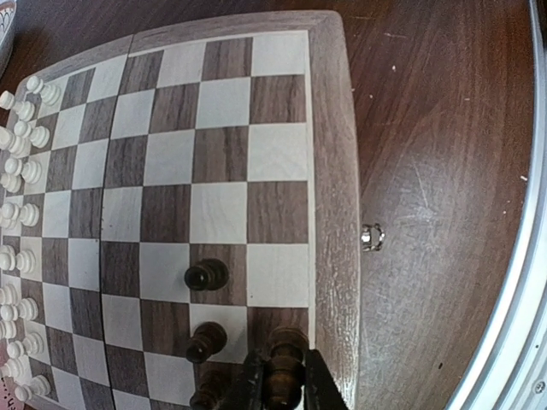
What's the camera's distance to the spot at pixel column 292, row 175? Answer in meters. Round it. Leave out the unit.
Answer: 0.14
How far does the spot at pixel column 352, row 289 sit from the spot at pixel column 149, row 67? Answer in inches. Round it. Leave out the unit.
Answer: 7
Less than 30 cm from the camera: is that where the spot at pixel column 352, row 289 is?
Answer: yes
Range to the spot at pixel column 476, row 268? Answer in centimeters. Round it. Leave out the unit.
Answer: 15
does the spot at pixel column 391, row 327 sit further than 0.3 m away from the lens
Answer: no
